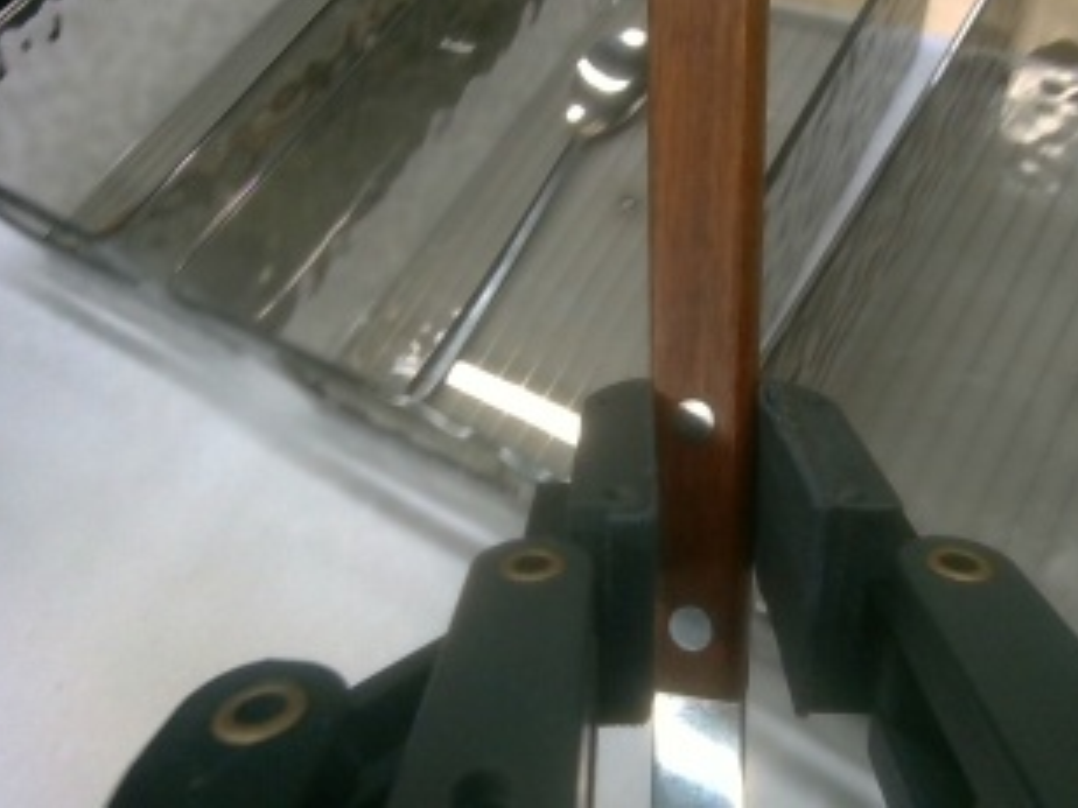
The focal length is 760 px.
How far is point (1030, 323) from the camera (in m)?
0.256
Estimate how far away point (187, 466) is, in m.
0.290
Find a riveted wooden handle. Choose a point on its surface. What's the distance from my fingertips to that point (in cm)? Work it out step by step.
Where the fingertips would meet: at (696, 432), depth: about 11.2 cm
Riveted wooden handle: at (705, 5), depth: about 8.1 cm
Ahead = object depth - fingertip depth = 8.1 - 11.2 = -3.1 cm
Right of the fingertips: about -0.1 cm
Down from the fingertips: about -4.7 cm
Total distance = sqrt(ahead^2 + right^2 + down^2) = sqrt((-3.1)^2 + (-0.1)^2 + (-4.7)^2) = 5.6 cm
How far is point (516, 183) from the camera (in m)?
0.322
